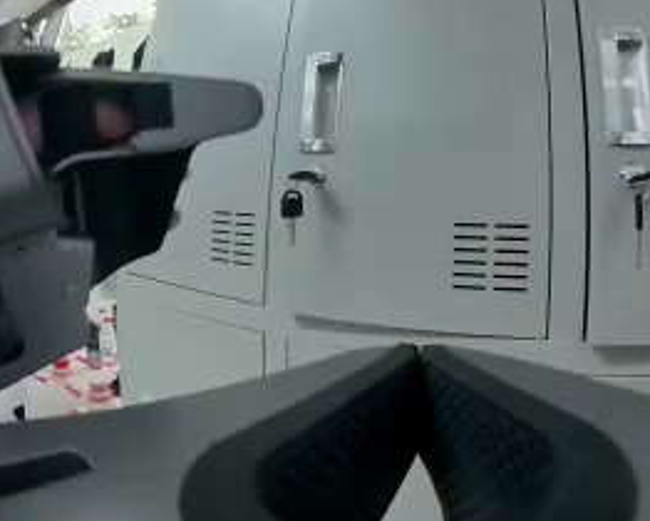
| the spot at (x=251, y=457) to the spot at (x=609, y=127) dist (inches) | 12.9 |
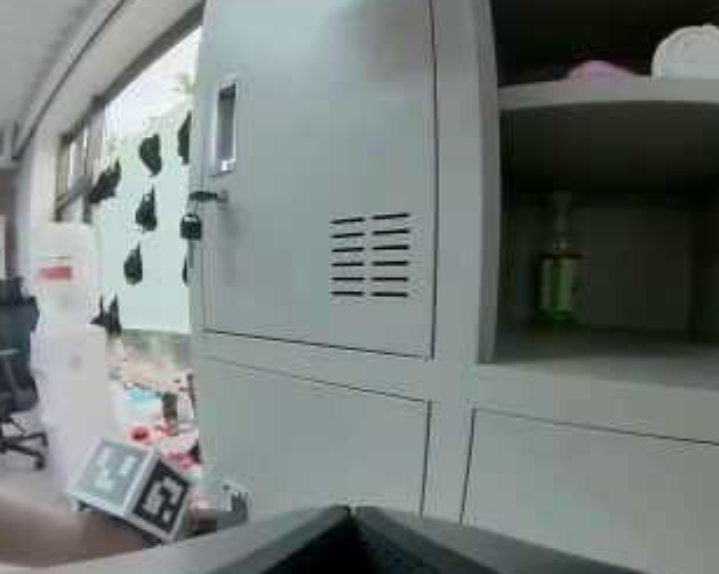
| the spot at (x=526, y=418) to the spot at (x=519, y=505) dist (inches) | 2.5 |
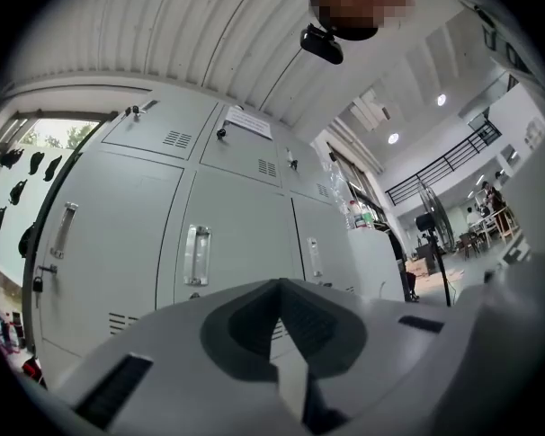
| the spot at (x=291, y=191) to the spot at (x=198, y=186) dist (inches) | 11.5 |
